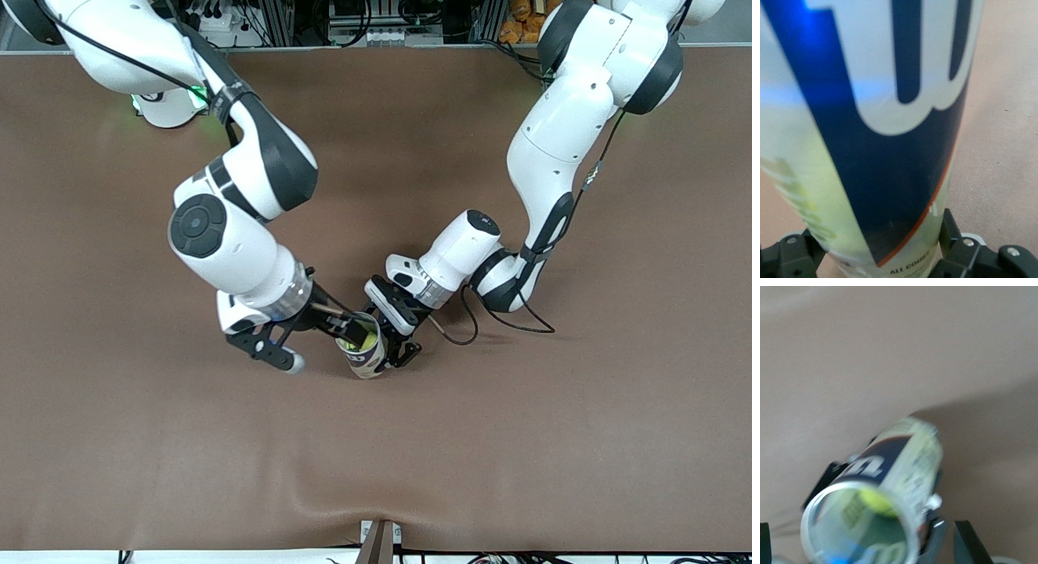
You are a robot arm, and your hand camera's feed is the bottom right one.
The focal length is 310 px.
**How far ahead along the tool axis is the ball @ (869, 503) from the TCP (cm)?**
About 10.3 cm.

